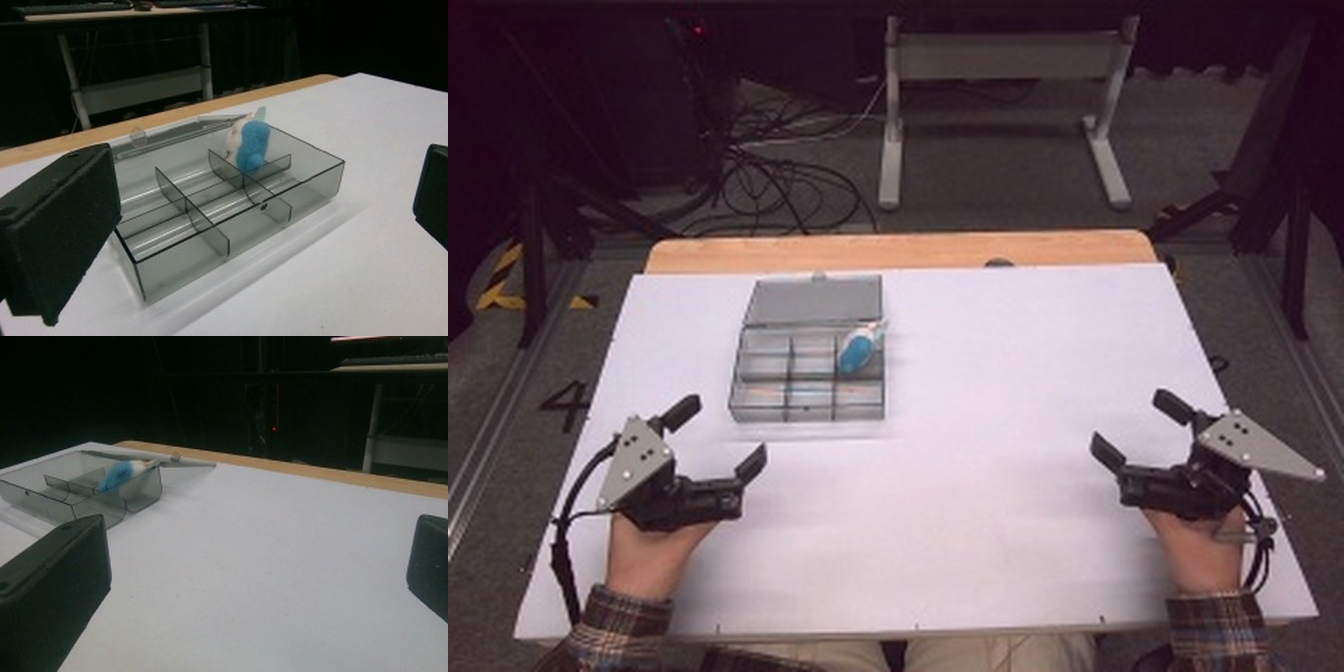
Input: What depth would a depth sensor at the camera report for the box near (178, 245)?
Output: Approx. 7.0 inches.
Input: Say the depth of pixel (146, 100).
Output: Approx. 74.0 inches.
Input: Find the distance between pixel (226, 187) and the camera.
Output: Approx. 10.8 inches.
